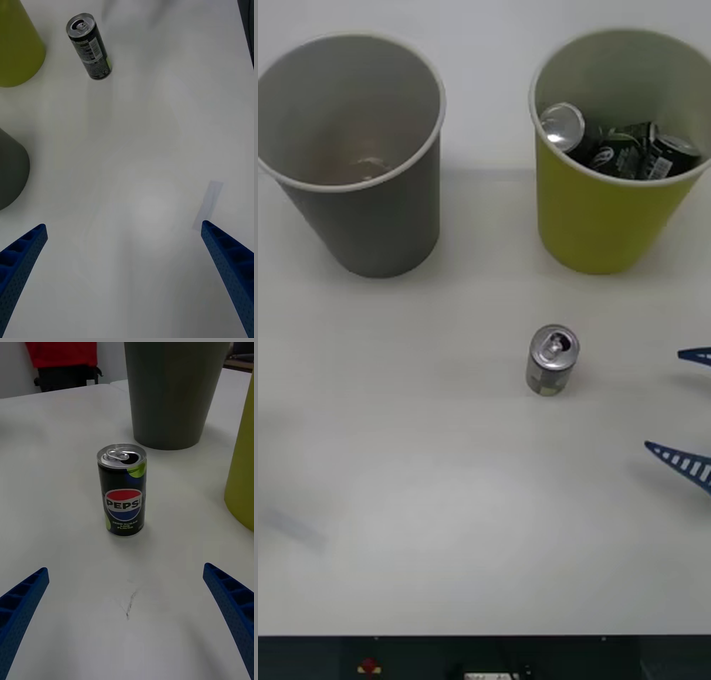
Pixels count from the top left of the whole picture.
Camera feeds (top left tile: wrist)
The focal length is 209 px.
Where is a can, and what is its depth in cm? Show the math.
Position in the image: (88, 47)
Opposite edges: (77, 52), (102, 41)
Size in the image = sqrt((102 - 77)^2 + (52 - 41)^2) = 27 px
Actual size: about 5.2 cm
Depth = focal length * actual size / size in the image = 209 * 5.2 / 27 = 40.3 cm
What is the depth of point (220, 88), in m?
0.385
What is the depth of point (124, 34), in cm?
46.1
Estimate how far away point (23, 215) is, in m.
0.387
